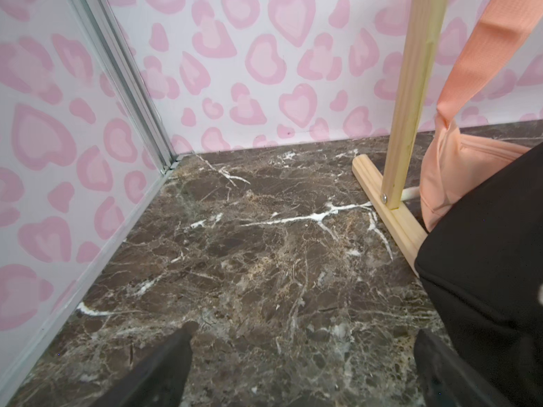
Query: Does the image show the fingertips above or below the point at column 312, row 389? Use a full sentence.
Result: The fingertips appear above the point at column 312, row 389 in the image.
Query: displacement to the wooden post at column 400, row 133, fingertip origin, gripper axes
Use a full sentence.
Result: The arm brings its fingertips to the wooden post at column 400, row 133 by translating the gripper 0.095 m right, 0.046 m up and 0.167 m forward.
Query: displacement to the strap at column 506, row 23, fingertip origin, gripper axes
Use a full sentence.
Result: The arm brings its fingertips to the strap at column 506, row 23 by translating the gripper 0.130 m right, 0.119 m up and 0.118 m forward.
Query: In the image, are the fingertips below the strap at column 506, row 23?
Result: Yes.
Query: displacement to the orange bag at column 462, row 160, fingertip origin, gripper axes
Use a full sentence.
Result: The arm brings its fingertips to the orange bag at column 462, row 160 by translating the gripper 0.151 m right, 0.027 m up and 0.150 m forward.
